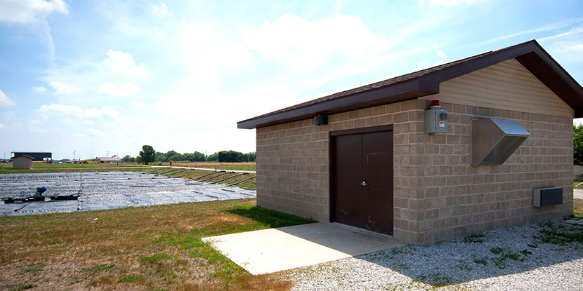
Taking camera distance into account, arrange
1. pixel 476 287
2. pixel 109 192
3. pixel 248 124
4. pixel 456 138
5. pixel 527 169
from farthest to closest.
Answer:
1. pixel 109 192
2. pixel 248 124
3. pixel 527 169
4. pixel 456 138
5. pixel 476 287

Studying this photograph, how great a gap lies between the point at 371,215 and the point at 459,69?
3432 mm

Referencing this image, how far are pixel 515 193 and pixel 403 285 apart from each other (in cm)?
523

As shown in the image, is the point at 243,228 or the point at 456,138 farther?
the point at 243,228

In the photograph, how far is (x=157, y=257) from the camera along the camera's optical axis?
592 centimetres

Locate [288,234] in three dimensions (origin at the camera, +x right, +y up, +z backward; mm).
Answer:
(-69, -1955, -7641)

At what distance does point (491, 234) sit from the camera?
7262mm

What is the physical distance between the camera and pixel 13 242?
722 centimetres

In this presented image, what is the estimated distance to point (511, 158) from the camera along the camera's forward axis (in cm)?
801

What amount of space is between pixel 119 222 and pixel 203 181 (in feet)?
57.5

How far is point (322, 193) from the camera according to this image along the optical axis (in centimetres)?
908

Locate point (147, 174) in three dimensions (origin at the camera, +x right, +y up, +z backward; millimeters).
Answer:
(-16292, -3330, -39344)

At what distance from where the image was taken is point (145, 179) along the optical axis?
103ft

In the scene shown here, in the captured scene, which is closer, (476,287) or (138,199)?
(476,287)

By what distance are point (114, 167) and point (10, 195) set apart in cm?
5076

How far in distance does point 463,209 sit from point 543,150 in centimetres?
352

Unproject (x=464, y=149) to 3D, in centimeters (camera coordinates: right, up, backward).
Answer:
(355, -9, -715)

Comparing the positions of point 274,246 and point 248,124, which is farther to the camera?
point 248,124

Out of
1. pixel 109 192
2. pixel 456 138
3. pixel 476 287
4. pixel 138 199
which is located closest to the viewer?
pixel 476 287

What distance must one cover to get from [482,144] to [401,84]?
8.16ft

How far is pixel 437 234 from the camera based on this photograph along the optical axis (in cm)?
668

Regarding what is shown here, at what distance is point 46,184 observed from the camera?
26281 millimetres

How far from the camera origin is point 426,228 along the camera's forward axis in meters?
6.50
